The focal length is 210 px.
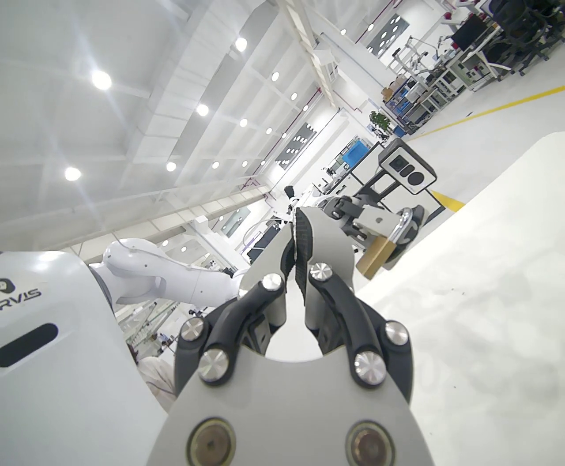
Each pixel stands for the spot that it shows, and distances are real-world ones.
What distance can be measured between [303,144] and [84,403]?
6.27 meters

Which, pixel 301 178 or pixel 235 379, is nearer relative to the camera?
pixel 235 379

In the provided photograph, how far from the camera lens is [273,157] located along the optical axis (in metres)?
6.14

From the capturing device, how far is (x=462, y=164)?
7.234ft

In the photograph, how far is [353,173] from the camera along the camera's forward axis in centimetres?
209.7

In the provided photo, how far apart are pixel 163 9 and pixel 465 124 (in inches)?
172.58

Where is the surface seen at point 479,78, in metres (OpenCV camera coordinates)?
(3.611, -2.664, 3.553)

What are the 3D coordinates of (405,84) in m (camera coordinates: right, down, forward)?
(2.857, -3.240, 4.760)

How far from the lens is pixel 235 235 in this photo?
5.78m

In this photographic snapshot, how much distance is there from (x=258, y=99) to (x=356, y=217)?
5142 mm

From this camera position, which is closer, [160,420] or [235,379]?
[235,379]

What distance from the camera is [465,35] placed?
293.3 cm

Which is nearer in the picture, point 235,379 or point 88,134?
point 235,379

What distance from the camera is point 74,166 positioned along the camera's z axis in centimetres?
265.4

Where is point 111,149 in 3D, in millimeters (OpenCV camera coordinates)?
(-2528, -1073, 2933)

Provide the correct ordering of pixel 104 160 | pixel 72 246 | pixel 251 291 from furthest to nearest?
pixel 72 246
pixel 104 160
pixel 251 291

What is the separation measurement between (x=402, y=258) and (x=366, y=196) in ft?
1.12

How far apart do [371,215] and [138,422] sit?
0.41 meters

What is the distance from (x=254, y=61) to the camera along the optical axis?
12.158 feet

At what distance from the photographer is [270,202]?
18.531 ft

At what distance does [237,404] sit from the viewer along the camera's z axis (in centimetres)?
5.4

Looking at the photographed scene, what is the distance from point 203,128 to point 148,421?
4292mm

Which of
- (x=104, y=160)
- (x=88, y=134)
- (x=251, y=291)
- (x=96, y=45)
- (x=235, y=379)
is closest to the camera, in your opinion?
(x=235, y=379)
